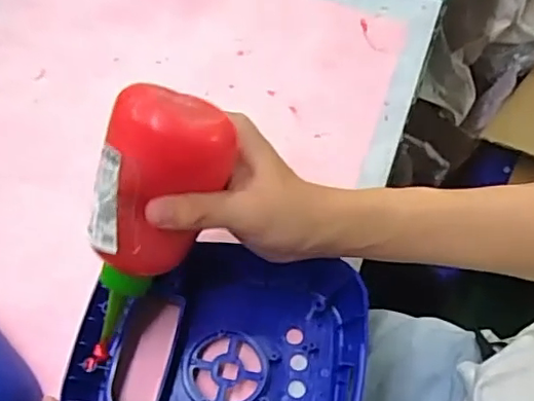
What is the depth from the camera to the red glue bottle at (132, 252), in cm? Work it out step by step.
Edges: (164, 86), (94, 369)
True size parallel to the image plane ≈ 16.3 cm
Size in pixels = √((164 − 94)² + (369 − 86)²) = 292 px
Focal length ≈ 590 px
Distance = focal length × true size ÷ size in pixels = 590 × 16.3 ÷ 292 = 32.9 cm
